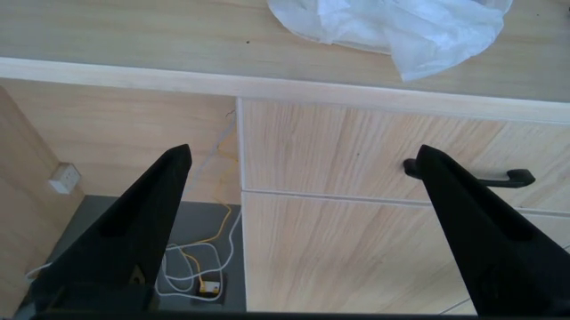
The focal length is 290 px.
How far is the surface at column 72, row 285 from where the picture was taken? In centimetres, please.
About 6.4 cm.
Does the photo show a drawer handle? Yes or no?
yes
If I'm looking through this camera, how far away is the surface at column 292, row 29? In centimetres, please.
Depth: 25.3 cm.
